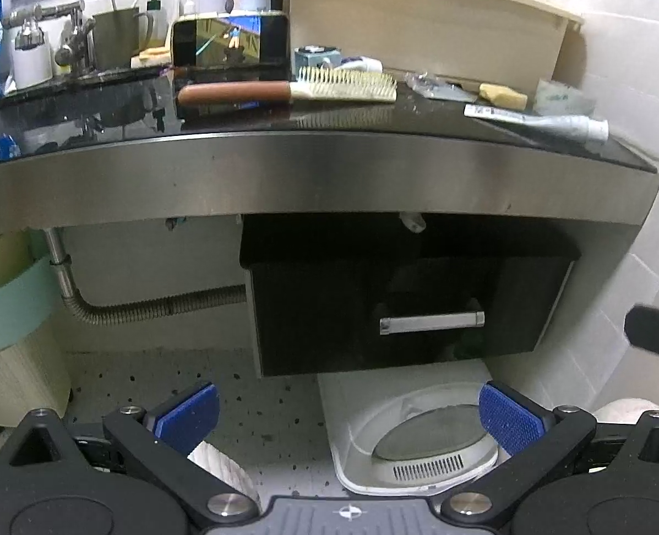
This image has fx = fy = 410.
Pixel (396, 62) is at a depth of 0.480m.
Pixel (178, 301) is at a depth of 0.782m.
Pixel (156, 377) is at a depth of 1.048m.
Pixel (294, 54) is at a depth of 0.432m.
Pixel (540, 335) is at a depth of 0.609m.
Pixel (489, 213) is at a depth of 0.373m.
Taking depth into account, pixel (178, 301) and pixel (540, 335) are 0.676m apart.
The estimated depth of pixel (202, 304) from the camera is 0.811m.
